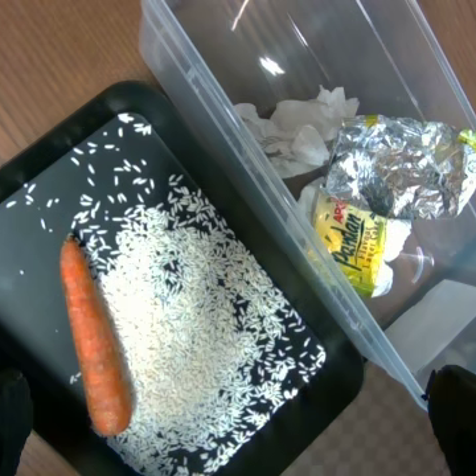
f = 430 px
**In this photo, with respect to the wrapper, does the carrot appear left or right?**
left

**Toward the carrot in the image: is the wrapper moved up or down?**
down

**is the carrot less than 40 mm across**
yes

